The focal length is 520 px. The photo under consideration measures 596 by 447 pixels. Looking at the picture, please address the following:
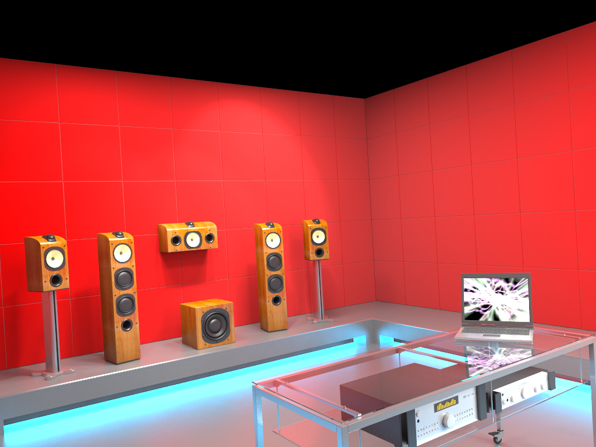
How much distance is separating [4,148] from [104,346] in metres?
1.79

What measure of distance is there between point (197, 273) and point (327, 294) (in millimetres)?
1642

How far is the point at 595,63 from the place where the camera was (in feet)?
13.6

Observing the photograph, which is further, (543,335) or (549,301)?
(549,301)

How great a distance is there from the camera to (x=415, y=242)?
19.0 feet

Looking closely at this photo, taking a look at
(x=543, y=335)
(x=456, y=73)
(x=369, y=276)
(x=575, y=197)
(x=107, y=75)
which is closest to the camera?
(x=543, y=335)

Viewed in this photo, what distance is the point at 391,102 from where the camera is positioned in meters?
5.99

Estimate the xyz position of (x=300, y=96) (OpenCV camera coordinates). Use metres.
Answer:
(0.03, -1.43, 5.82)

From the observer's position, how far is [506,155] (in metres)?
4.82

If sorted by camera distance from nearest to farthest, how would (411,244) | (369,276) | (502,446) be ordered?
(502,446), (411,244), (369,276)

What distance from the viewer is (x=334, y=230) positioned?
6.04 m

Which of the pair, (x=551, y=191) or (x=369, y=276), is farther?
(x=369, y=276)

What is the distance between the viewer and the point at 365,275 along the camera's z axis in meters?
6.30

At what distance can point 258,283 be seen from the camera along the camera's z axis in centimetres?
508

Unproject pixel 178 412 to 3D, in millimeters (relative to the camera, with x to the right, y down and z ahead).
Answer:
(-844, 1333, 3644)

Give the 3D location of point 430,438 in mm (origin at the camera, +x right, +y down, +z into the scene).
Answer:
(475, 767, 1842)

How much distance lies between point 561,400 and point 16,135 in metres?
4.54

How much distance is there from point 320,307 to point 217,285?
107 centimetres

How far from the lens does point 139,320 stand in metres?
4.73

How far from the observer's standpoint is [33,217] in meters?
4.26

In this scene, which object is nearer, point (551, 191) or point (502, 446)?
point (502, 446)

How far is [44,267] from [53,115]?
1.38m

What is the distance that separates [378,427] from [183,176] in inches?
143
